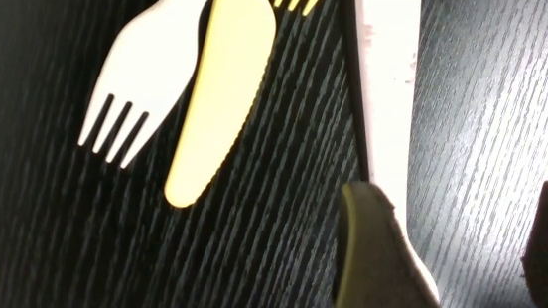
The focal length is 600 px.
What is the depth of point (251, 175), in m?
0.209
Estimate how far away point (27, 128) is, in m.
0.199
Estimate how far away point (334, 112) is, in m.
0.208
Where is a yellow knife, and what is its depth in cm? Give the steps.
Location: (242, 24)
Edges: (203, 51), (264, 67)
Size in the image = √((264 − 203)² + (67 − 51)²) = 63 px
Actual size ≈ 2.1 cm
Depth = focal length × actual size ÷ size in the image = 600 × 2.1 ÷ 63 = 20.0 cm
